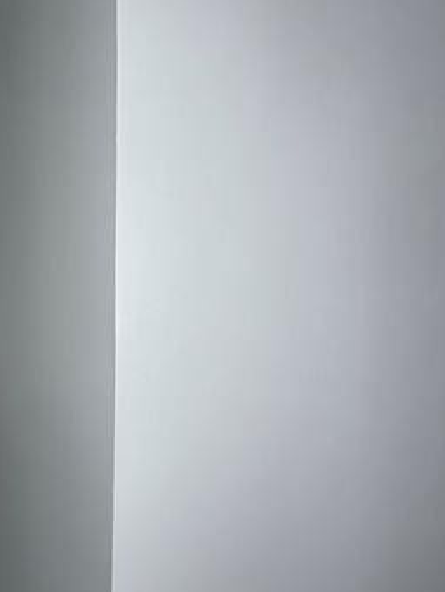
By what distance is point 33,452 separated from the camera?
1915 mm

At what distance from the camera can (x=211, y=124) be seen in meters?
1.72

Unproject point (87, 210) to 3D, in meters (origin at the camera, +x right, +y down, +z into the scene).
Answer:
(-0.22, -0.14, 1.70)

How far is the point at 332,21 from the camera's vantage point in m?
1.87

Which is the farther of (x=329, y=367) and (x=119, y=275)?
(x=329, y=367)

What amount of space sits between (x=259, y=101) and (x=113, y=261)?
39cm

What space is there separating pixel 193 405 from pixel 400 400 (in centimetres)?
53

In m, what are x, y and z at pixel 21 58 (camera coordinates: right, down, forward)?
(-0.36, -0.43, 1.87)

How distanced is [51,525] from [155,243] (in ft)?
1.88

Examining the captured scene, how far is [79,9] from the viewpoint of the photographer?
5.54 ft

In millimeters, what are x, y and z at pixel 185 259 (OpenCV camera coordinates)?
(-62, -61, 1721)

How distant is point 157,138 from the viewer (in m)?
1.65

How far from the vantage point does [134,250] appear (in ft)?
5.43

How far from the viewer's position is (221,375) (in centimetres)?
180

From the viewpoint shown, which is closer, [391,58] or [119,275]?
[119,275]

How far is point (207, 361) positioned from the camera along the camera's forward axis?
1773 millimetres

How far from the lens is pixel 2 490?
2.04 metres

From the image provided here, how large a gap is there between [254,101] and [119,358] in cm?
50

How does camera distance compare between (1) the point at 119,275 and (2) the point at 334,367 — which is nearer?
(1) the point at 119,275

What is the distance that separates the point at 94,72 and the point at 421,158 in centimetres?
73

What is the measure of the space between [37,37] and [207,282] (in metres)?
0.53
